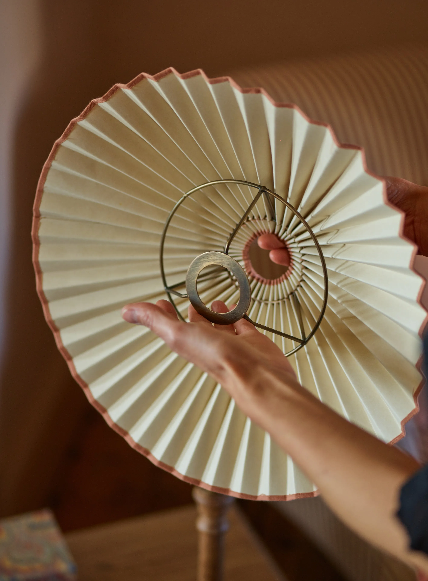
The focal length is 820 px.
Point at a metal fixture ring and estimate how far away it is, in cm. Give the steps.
Location: (225, 252)
Opposite edges: (173, 208), (319, 323)
Size in the image = sqrt((319 - 173)^2 + (323 - 208)^2) = 186 px
Physical size: about 13.5 cm
Distance from the camera = focal length * physical size / size in the image = 820 * 13.5 / 186 = 59.5 cm
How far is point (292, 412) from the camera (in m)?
0.516
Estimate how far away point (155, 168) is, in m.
0.614
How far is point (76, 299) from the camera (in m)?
0.666
